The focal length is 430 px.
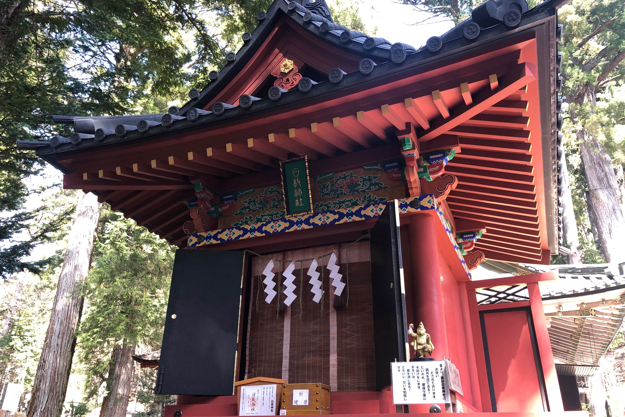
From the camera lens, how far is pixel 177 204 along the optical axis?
5777 millimetres

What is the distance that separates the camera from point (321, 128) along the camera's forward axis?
3795 millimetres

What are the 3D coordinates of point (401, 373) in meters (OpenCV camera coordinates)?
(0.61, 1.14, 2.97)

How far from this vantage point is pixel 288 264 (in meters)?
4.83

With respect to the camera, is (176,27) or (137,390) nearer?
(176,27)

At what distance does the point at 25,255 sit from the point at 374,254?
30.5 ft

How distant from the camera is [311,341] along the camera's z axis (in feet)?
14.4

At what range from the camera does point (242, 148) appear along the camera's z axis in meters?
4.20

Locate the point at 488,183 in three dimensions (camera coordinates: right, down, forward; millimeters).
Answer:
(1940, -280, 4770)

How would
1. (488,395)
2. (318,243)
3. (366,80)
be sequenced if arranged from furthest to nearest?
(488,395) → (318,243) → (366,80)

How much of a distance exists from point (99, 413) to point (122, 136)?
37.1 ft

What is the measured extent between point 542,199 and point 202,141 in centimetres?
383

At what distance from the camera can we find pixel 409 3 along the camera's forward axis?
56.5ft

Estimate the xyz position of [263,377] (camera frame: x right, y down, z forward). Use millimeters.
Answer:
(-446, 1531, 3912)

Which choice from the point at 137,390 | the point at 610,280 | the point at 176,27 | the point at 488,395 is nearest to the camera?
the point at 488,395

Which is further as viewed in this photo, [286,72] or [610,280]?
[610,280]

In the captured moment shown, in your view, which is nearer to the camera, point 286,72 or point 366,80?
point 366,80

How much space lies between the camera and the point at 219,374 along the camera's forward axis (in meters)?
4.27

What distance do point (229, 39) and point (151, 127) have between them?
1007 cm

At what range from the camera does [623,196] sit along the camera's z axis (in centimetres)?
1545

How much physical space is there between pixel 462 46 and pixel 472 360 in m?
4.02

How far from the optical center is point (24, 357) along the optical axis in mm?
18312

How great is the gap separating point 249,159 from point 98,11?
15.9 ft
